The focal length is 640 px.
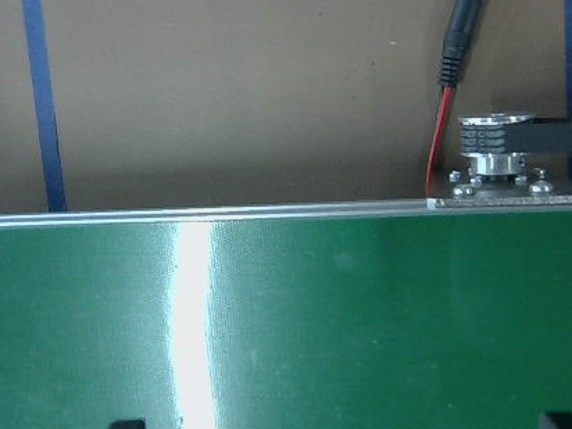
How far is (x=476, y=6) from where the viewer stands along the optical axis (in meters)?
0.251

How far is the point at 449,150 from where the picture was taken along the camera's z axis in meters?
0.269

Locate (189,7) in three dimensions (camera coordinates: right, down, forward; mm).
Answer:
(-43, -93, 285)

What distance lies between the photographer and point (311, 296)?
0.227 meters

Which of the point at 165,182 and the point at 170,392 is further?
the point at 165,182

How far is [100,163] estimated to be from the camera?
1.019ft

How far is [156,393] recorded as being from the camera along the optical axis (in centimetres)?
25.1

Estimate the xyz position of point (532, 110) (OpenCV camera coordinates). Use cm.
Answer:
(10.1, -4.3, 26.0)

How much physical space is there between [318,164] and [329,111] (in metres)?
0.024

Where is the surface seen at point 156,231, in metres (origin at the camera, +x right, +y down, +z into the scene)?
(-0.047, 0.006, 0.236)

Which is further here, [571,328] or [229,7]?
[229,7]

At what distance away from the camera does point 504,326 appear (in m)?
0.213

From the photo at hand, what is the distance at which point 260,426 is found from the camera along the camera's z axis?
0.797ft

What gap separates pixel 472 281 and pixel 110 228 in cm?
13.1

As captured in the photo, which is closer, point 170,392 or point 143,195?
point 170,392

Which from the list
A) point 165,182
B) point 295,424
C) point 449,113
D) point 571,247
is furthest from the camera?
point 165,182

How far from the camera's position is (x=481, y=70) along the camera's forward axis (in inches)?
10.28

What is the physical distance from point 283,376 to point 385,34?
0.145 meters

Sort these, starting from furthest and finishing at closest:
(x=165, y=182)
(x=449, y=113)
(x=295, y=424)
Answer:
1. (x=165, y=182)
2. (x=449, y=113)
3. (x=295, y=424)

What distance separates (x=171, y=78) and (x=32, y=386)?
0.144 metres

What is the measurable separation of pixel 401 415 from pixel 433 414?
0.011m

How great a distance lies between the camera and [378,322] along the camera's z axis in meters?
0.223

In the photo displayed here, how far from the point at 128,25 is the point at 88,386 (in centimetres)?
15.9
